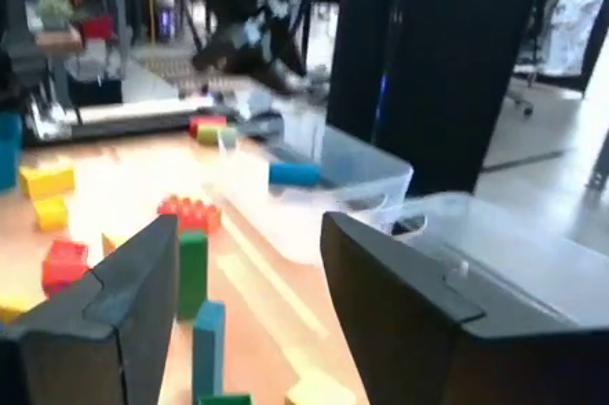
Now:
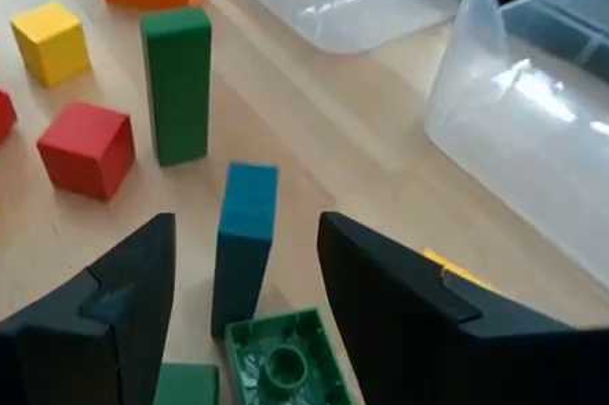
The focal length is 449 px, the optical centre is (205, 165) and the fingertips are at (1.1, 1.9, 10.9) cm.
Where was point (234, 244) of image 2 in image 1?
[201, 334]
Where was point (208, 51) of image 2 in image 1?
[206, 251]
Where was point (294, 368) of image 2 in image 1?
out of view
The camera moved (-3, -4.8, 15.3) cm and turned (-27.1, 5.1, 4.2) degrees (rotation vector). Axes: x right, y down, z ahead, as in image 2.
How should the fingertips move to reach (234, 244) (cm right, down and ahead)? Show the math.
Match in image 1: (201, 334)
Lens distortion: small
With the camera's turn undone = (201, 334) rotated by (27.1, -5.1, -4.2) degrees = (166, 116)
Shift in y = 116 - 244 = -128 px
Pixels from centre = 116 - 165 = -49 px
Depth = (focal length · move down - pixels from centre · move ahead) / shift = (449 · (-4.8) - (-49) · 15.3) / (-128) = (-2155.2 - (-749.7)) / (-128) = -1405.5 / (-128) = 11.0 cm
Right of the camera = (x - centre x) · depth / focal length = (234 - 205) · 11.0 / 449 = 0.7 cm
Down from the camera = (y - centre y) · depth / focal length = (244 - 165) · 11.0 / 449 = 1.9 cm
From the fingertips = (right, down, depth) - fingertips = (0.7, 1.9, 11.0) - (1.1, 1.9, 10.9) = (-0.4, 0.0, 0.1) cm
Between the fingers? yes
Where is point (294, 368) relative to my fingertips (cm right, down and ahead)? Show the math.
Match in image 1: out of view, so can't triangulate
Estimated depth ≈ 14.1 cm
Right of the camera = (x - centre x) · depth / focal length = (294 - 205) · 14.1 / 449 = 2.8 cm
Down from the camera = (y - centre y) · depth / focal length = (368 - 165) · 14.1 / 449 = 6.4 cm
From the fingertips = (right, down, depth) - fingertips = (2.8, 6.4, 14.1) - (1.1, 1.9, 10.9) = (1.7, 4.5, 3.2) cm
Between the fingers? no
